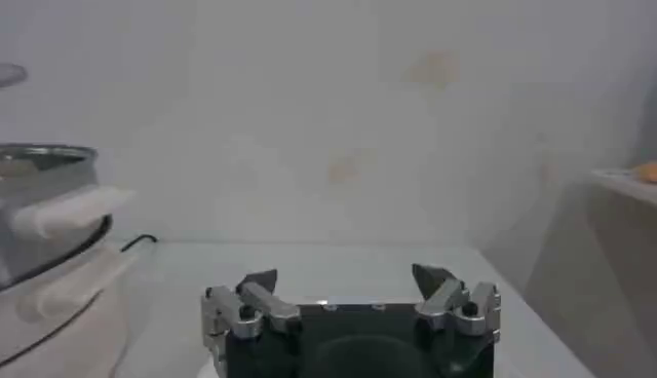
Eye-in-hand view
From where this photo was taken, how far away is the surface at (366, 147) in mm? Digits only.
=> 596
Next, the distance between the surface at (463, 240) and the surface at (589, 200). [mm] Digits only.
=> 247
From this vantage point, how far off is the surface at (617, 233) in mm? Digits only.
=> 650
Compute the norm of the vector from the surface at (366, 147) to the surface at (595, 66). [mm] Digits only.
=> 404
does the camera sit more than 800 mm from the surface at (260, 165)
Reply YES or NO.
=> NO
